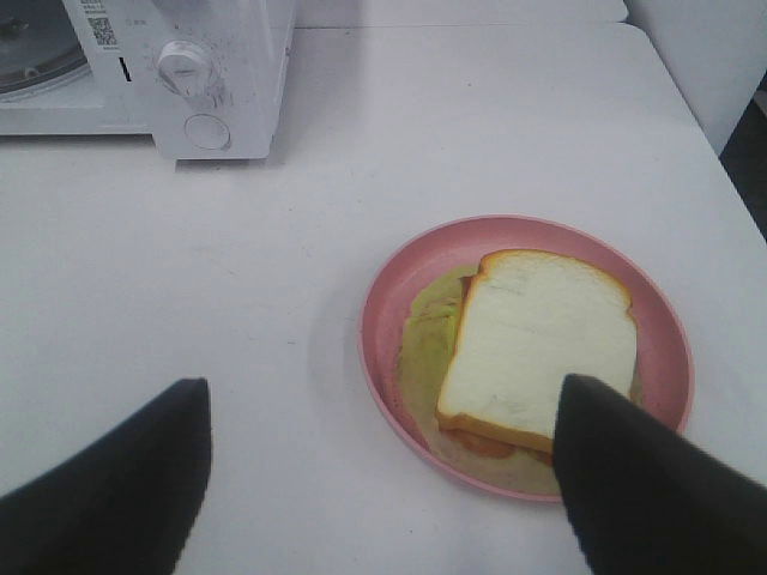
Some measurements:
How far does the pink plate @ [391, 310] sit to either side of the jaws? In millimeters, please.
12 mm right.

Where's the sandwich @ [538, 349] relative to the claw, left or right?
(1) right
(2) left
1

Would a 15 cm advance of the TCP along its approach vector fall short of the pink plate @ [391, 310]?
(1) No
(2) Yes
2

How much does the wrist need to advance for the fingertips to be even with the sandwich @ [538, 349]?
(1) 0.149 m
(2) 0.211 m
2

